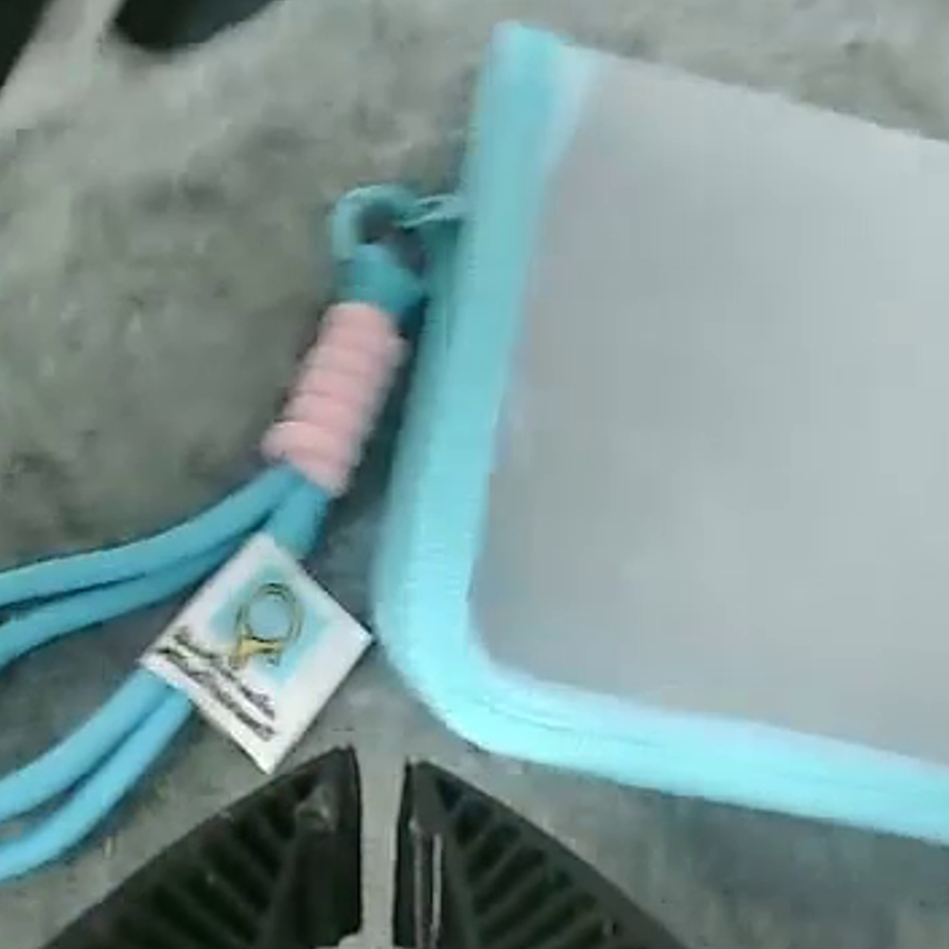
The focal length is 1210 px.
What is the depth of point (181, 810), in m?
0.204
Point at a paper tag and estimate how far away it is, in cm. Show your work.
Location: (259, 649)
Endpoints: (196, 592), (324, 703)
Size in pixels = sqrt((324 - 196)^2 + (703 - 592)^2) = 169 px
Physical size ≈ 2.9 cm
Distance from the camera = focal length * physical size / size in pixels = 1210 * 2.9 / 169 = 20.8 cm
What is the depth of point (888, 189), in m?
0.245
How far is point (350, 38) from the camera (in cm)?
22.9
